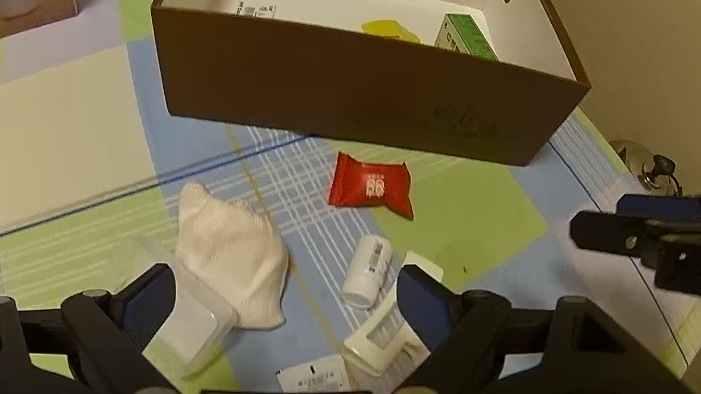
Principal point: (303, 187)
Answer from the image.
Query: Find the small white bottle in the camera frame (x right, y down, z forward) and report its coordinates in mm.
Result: (53, 72, 288)
